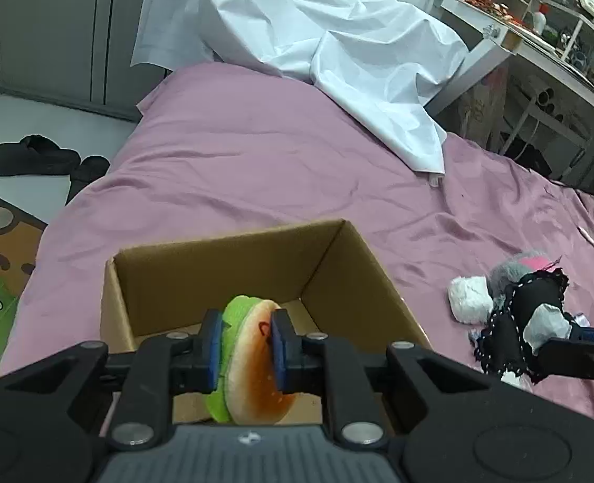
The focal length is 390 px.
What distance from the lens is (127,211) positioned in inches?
12.62

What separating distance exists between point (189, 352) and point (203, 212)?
0.846ft

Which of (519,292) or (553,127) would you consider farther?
(553,127)

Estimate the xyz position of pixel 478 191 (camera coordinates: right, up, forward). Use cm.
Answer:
(27.4, 7.1, 54.2)

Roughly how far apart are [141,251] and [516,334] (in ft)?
0.65

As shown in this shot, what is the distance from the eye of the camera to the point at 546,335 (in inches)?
6.54

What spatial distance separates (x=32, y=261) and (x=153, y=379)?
85.6 cm

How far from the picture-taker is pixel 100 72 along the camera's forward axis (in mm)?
1072

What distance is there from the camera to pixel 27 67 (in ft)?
3.42

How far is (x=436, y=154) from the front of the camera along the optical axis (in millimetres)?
527

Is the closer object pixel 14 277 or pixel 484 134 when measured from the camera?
pixel 14 277

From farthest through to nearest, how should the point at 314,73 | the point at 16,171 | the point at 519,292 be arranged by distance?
the point at 16,171
the point at 314,73
the point at 519,292

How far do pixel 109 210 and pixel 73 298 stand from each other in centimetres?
9.6

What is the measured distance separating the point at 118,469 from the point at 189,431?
0.01m

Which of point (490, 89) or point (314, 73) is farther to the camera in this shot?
point (490, 89)

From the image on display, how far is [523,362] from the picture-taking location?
0.17m

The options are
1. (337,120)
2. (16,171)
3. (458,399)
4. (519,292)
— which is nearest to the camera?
(458,399)

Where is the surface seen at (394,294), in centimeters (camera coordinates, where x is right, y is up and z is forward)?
(5.9, -3.2, 23.0)

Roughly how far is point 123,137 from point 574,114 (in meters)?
1.48

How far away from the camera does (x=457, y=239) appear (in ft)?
1.46

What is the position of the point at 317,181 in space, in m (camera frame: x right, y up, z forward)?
(0.023, 0.067, 0.438)

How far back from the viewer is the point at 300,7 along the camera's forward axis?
0.68 m

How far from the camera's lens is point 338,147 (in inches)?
19.75
